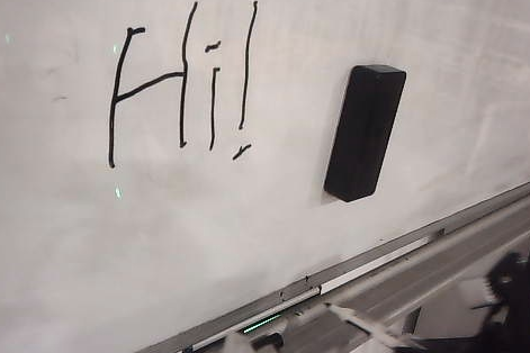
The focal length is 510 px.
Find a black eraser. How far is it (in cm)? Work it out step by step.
Position in the image: (374, 91)
Opposite edges: (344, 200), (380, 66)
Size in the image = √((380 - 344)² + (200 - 66)²) = 139 px
Physical size ≈ 12.5 cm
Distance = focal length · physical size / size in the image = 510 · 12.5 / 139 = 45.9 cm
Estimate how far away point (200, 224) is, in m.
0.388
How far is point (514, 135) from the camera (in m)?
0.798
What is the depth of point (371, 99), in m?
0.437
